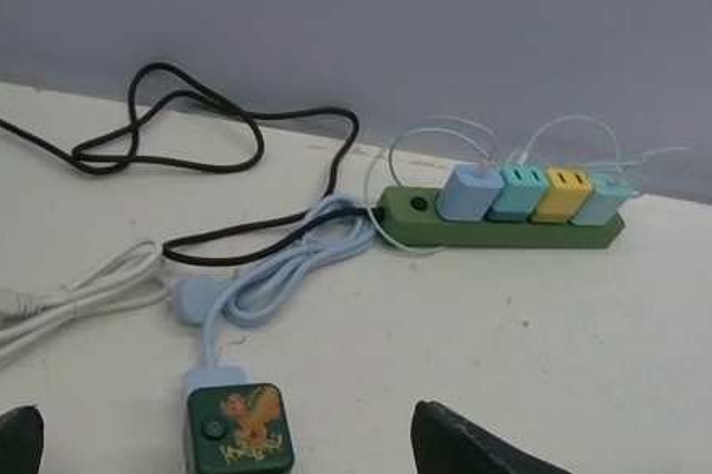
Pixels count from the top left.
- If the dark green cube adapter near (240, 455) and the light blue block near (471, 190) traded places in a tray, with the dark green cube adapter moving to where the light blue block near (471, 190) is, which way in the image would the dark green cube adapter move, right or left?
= right
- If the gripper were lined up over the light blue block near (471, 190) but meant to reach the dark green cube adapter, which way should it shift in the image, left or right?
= left
